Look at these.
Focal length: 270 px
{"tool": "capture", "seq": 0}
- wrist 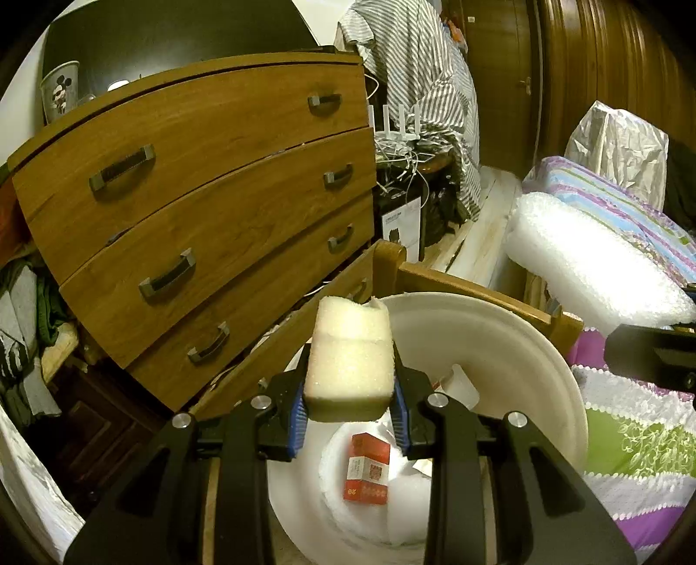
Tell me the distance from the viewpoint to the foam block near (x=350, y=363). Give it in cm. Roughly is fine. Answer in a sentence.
The depth at the foam block near (x=350, y=363) is 9 centimeters.

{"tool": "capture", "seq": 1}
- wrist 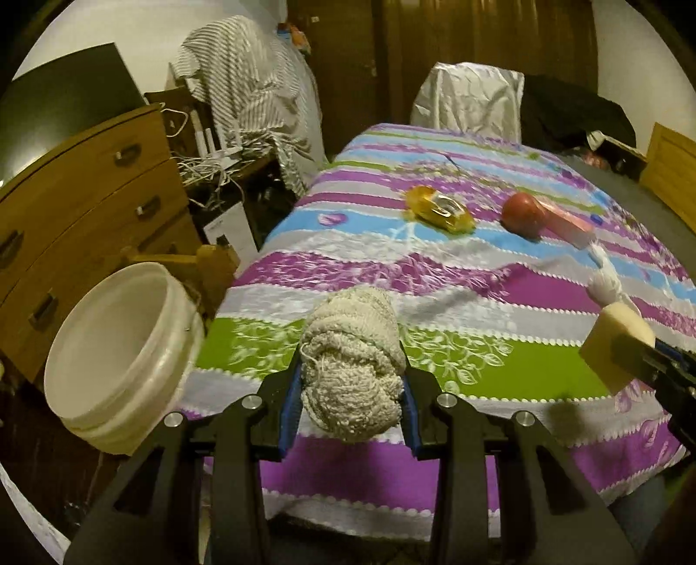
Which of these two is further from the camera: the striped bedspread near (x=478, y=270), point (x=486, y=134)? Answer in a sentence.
Comparing the striped bedspread near (x=478, y=270) with point (x=486, y=134), the object at greater depth is point (x=486, y=134).

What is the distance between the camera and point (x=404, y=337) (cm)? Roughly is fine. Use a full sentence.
The distance from the camera to point (x=404, y=337) comes out to 22 centimeters.

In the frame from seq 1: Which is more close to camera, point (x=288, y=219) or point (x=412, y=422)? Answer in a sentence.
When point (x=288, y=219) and point (x=412, y=422) are compared by distance to the camera, the closer is point (x=412, y=422).

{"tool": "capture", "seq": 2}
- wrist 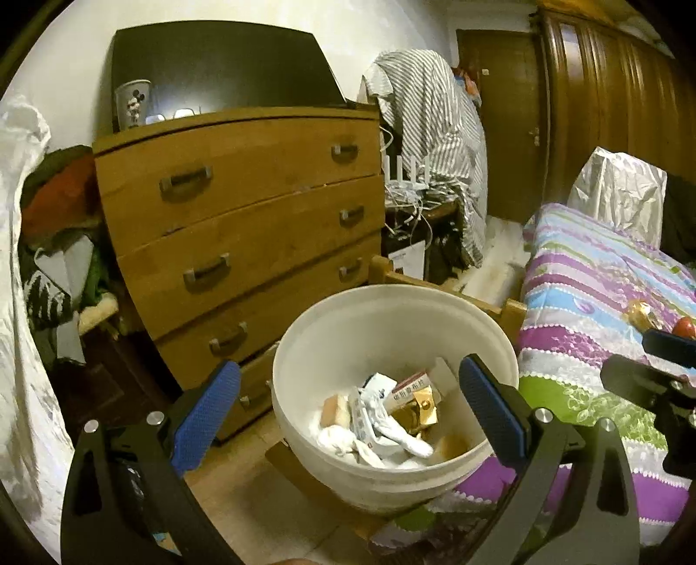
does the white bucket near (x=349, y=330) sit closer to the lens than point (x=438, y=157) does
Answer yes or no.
Yes.

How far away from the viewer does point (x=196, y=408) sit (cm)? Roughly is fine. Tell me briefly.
The camera is separated from point (x=196, y=408) by 7 centimeters.

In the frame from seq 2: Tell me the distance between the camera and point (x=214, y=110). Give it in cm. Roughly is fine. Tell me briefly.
Point (x=214, y=110) appears at a camera distance of 53 centimeters.

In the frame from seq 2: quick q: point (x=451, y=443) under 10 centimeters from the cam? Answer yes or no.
No.

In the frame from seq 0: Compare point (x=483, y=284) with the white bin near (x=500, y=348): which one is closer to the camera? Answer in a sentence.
Comparing point (x=483, y=284) with the white bin near (x=500, y=348), the nearer to the camera is the white bin near (x=500, y=348).

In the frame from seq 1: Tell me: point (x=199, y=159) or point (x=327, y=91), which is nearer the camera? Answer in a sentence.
Of point (x=199, y=159) and point (x=327, y=91), nearest the camera position is point (x=199, y=159).

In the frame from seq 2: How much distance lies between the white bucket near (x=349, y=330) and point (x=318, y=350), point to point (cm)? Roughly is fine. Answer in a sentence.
Measured point to point, the white bucket near (x=349, y=330) and point (x=318, y=350) are 5 centimeters apart.

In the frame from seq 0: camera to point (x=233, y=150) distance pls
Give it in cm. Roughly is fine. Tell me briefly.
Point (x=233, y=150) sits 39 centimeters from the camera.

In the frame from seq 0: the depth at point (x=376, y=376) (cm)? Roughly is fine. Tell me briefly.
The z-distance from the camera to point (x=376, y=376) is 9 centimeters.

